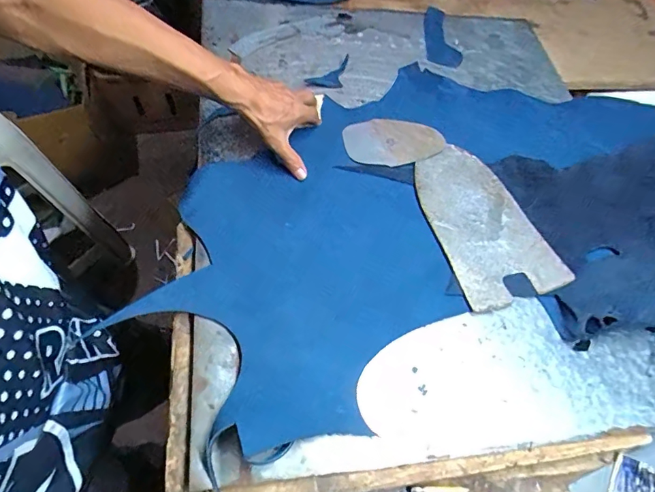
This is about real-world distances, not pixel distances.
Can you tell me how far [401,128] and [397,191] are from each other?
0.120 m

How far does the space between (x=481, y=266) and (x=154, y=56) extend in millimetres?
438

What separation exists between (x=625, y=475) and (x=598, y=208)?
1.091 ft

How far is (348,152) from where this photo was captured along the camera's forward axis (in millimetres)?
626

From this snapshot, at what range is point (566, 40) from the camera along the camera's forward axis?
824 millimetres

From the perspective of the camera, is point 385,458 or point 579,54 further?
point 579,54

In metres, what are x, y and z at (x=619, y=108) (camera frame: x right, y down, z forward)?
(0.491, -0.231, 0.740)

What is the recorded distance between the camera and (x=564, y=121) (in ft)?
2.424

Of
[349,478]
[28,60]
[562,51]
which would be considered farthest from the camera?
[28,60]

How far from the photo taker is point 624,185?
62.9 cm

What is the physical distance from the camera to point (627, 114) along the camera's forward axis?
738mm

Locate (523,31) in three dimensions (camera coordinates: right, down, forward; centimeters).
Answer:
(36.8, -40.2, 82.7)

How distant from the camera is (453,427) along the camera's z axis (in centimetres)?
44.6

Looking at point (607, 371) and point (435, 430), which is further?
point (607, 371)

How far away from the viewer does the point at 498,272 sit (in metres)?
0.552

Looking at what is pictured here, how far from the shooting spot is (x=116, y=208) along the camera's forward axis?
1560 mm

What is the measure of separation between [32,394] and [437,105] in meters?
0.669

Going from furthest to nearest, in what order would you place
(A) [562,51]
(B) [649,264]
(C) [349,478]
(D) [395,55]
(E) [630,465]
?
1. (A) [562,51]
2. (D) [395,55]
3. (B) [649,264]
4. (E) [630,465]
5. (C) [349,478]

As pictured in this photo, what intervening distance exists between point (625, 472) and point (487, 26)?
0.740m

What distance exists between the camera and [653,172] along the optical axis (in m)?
0.658

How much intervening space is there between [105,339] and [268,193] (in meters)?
0.271

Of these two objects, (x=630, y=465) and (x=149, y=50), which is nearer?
(x=149, y=50)

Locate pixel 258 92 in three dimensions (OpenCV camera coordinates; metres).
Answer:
(-0.081, -0.179, 0.514)
